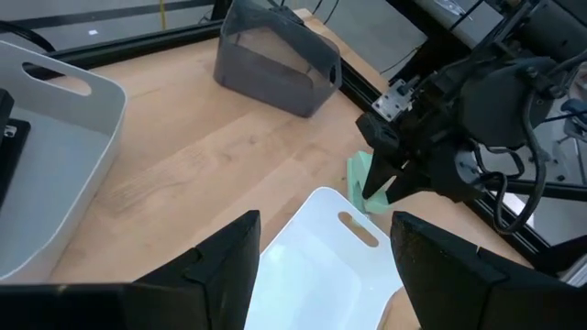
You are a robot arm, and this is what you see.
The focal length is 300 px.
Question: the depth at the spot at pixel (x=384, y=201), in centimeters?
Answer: 41.0 cm

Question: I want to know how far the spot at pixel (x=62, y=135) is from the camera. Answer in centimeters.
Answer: 31.0 cm

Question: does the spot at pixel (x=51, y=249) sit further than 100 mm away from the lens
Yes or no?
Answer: yes

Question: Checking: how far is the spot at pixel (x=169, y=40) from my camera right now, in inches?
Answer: 17.8 in

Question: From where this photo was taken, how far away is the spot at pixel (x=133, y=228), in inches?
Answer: 11.7 in

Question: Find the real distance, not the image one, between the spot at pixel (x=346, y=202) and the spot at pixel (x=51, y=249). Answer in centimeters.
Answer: 26.3 cm

